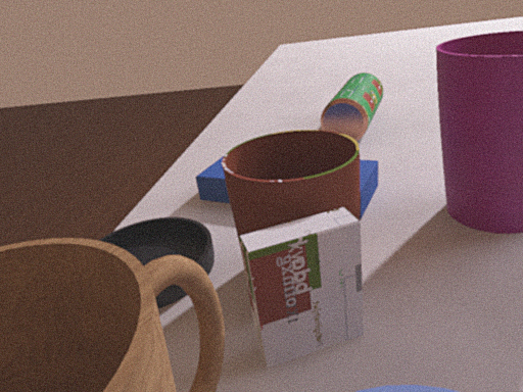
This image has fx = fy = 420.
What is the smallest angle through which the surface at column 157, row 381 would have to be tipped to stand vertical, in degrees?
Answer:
3 degrees.
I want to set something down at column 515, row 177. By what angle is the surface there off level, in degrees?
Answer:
83 degrees.
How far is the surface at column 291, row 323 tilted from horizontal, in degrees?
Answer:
90 degrees.
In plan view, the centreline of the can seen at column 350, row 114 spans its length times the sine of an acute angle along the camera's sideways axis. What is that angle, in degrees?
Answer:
26 degrees.
